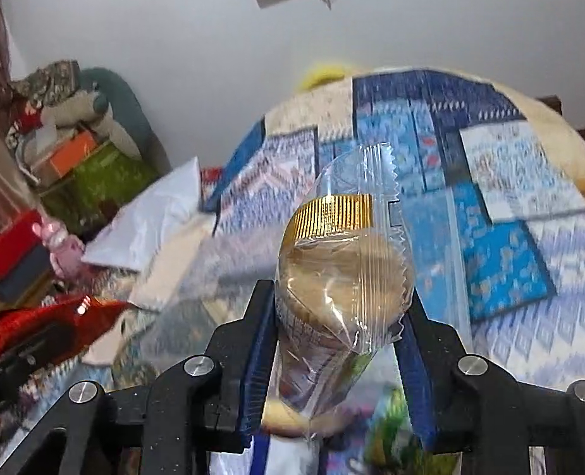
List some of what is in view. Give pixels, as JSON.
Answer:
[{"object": "gold band", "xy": [334, 215]}]

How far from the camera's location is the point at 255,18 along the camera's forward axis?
134.4 centimetres

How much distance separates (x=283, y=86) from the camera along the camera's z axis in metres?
1.51

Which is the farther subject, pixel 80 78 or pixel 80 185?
pixel 80 78

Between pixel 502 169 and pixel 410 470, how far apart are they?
413mm

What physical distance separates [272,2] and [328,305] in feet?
4.91

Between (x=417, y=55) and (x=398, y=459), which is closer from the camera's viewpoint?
(x=398, y=459)

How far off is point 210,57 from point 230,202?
44.04 inches

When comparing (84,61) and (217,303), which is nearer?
(217,303)

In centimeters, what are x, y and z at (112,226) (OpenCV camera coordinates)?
(-59.8, -2.4, 120.4)

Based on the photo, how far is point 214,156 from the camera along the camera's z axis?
1.81 metres

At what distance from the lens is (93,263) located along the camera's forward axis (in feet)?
3.32

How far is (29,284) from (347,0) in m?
1.47

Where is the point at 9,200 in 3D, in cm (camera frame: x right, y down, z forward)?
(-139.7, -13.6, 154.9)

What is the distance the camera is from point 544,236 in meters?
0.31

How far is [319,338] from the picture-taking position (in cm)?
10.1

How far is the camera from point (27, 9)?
1.52 metres

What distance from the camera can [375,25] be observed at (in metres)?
1.25
